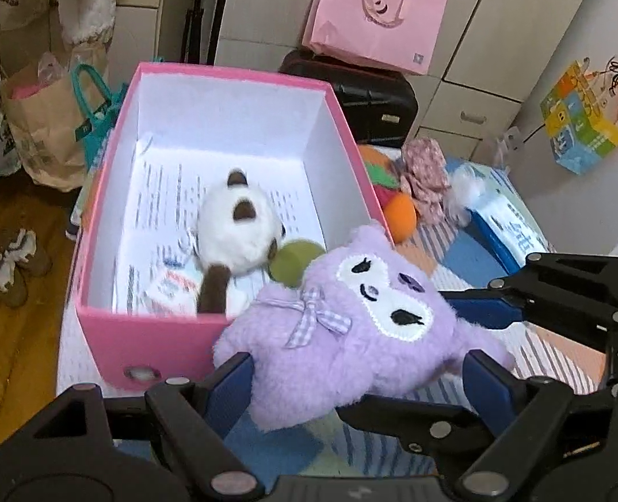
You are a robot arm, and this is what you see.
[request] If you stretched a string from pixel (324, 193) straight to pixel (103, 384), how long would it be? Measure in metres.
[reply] around 0.274m
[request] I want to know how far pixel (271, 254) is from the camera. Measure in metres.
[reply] around 0.361m
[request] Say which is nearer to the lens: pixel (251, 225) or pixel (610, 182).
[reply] pixel (251, 225)
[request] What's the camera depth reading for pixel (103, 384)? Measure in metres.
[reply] around 0.285m
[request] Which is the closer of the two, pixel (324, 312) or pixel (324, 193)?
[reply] pixel (324, 312)
